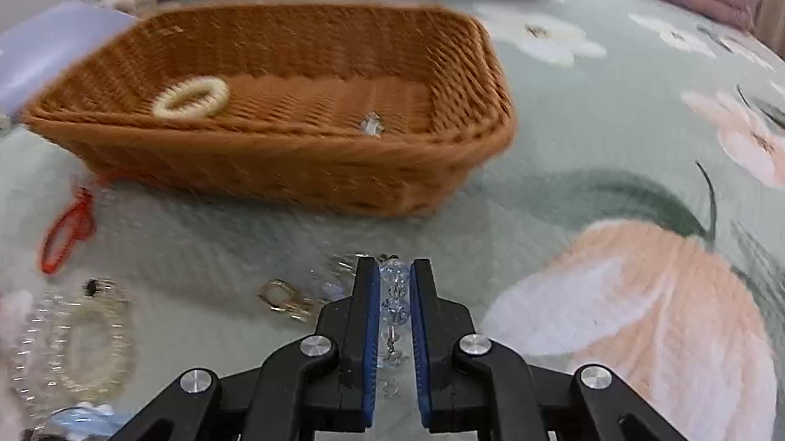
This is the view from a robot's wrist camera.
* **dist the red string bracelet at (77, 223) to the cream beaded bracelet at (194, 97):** 4.9in
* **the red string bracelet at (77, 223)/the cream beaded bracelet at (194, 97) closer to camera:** the red string bracelet
